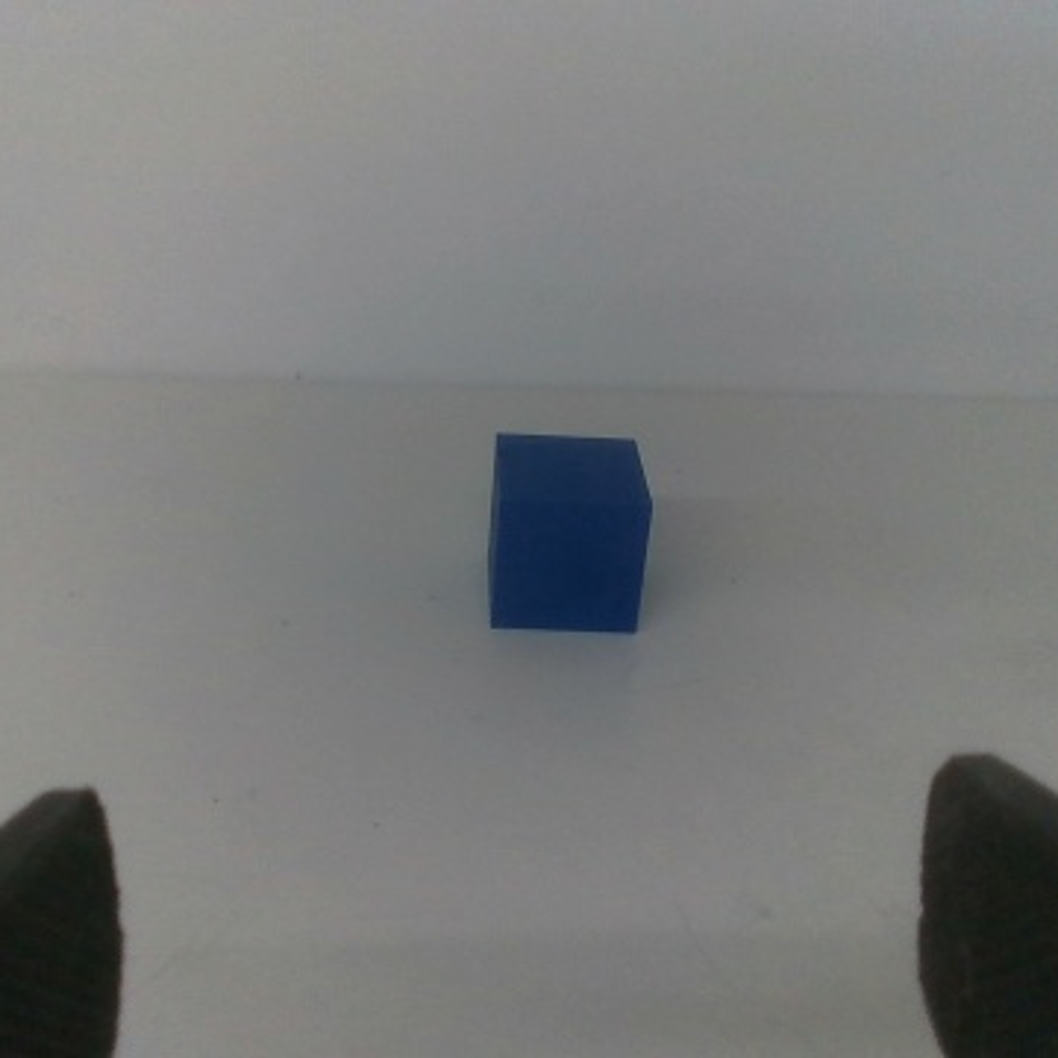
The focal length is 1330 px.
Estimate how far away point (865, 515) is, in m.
0.549
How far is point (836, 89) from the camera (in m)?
0.591
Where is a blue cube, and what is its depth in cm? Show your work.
Pixel: (568, 530)
Edge pixels: (566, 630), (574, 439)
Apparent span = sqrt((574 - 566)^2 + (630 - 439)^2) = 191 px
Real span ≈ 6.8 cm
Distance from the camera = focal length * real span / apparent span = 1330 * 6.8 / 191 = 47.4 cm
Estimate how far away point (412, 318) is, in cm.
63.7
